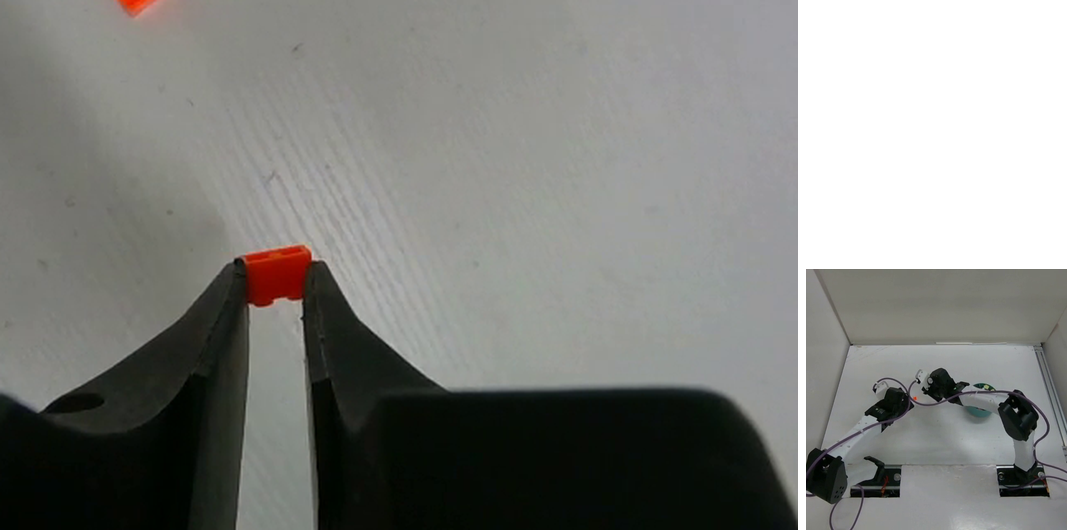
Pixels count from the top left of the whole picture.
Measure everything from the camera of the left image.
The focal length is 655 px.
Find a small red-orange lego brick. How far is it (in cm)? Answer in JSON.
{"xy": [277, 269], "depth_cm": 15.6}
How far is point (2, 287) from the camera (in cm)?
19.3
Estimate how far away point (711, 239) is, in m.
0.25
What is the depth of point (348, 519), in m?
0.06
